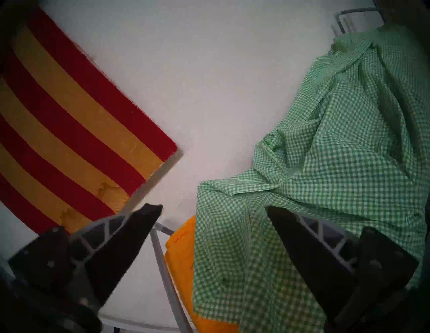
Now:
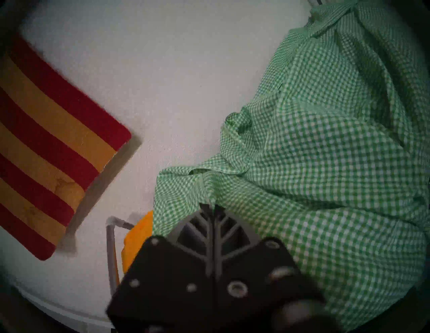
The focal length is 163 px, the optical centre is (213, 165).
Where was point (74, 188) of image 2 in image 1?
[118, 193]
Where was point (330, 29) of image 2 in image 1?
[355, 64]
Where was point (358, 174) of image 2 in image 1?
[376, 195]
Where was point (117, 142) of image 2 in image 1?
[164, 153]
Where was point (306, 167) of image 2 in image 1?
[337, 187]
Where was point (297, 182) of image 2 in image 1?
[330, 198]
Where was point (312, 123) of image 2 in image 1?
[345, 154]
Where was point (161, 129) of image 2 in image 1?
[200, 144]
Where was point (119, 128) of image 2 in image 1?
[167, 141]
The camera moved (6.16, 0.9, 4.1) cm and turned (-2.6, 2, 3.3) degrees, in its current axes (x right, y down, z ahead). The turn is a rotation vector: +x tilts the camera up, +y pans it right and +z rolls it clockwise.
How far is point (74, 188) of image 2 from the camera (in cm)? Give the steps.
Match in image 1: (118, 193)
Lens distortion: too large to triangulate
Estimated depth ≈ 27.3 cm
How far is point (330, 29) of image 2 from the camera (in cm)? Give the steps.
Match in image 1: (355, 64)
Lens distortion: too large to triangulate
Estimated depth ≈ 24.9 cm
